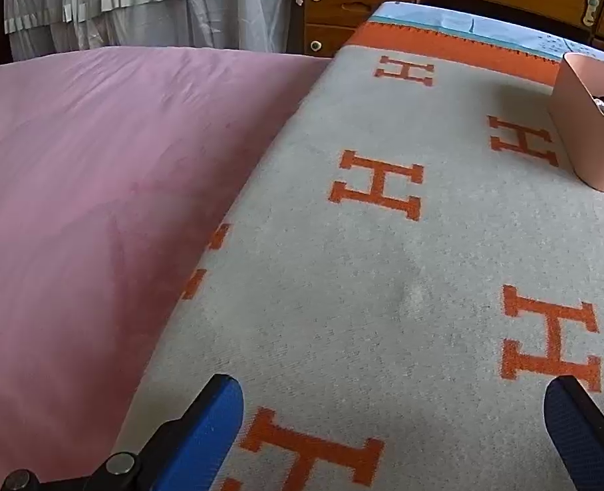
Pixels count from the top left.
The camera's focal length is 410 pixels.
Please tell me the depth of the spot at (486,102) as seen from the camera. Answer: The depth is 0.267m.
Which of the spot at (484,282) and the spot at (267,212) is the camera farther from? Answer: It's the spot at (267,212).
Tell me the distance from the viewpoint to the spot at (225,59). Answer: Maybe 0.629m.
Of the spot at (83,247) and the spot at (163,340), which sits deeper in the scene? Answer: That's the spot at (83,247).
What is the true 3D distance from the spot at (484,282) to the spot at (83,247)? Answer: I'd say 0.372m.
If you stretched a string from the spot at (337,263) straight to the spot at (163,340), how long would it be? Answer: I get 0.081m.
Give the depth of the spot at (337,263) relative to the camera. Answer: About 0.176m.
